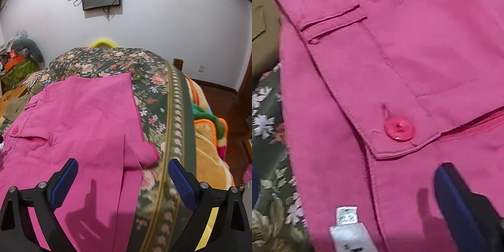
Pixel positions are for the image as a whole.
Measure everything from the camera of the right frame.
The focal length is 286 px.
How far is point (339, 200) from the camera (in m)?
0.132
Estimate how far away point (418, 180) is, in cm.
14.0
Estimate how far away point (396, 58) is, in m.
0.185
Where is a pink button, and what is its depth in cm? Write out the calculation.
Pixel: (399, 129)
Endpoints: (385, 123), (414, 136)
Size in pixels = sqrt((414 - 385)^2 + (136 - 123)^2) = 32 px
Physical size ≈ 1.8 cm
Distance from the camera = focal length * physical size / size in pixels = 286 * 1.8 / 32 = 16.1 cm
